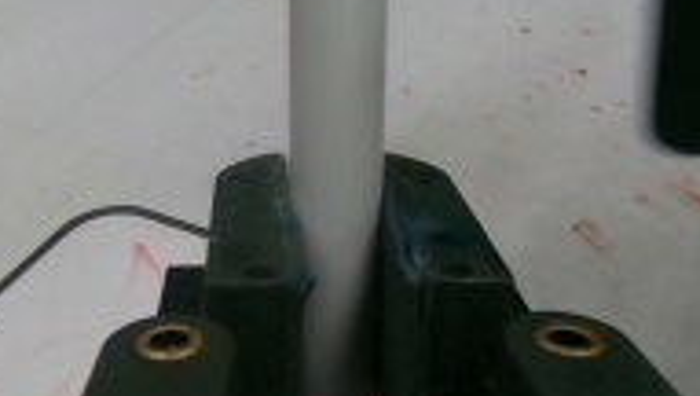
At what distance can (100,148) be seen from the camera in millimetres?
281

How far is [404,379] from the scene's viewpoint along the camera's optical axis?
0.082 meters

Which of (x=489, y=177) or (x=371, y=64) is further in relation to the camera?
(x=489, y=177)

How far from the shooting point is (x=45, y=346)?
201mm

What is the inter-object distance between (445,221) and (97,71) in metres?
0.269

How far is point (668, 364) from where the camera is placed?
0.212 metres

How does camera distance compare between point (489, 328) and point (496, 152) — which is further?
point (496, 152)

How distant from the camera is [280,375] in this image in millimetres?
75

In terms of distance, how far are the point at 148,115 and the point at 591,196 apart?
16.1cm

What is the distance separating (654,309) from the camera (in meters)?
0.229

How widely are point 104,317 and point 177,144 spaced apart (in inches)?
3.55

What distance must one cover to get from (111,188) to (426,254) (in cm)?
20.2

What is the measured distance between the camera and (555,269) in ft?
0.790

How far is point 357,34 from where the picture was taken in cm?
7.9

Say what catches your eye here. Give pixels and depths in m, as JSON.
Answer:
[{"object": "whiteboard marker", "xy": [342, 111], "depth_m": 0.079}]

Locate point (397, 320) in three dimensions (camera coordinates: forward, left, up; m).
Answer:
(0.084, -0.005, -0.013)

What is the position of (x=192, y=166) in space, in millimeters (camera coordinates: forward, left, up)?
(275, 55, 11)
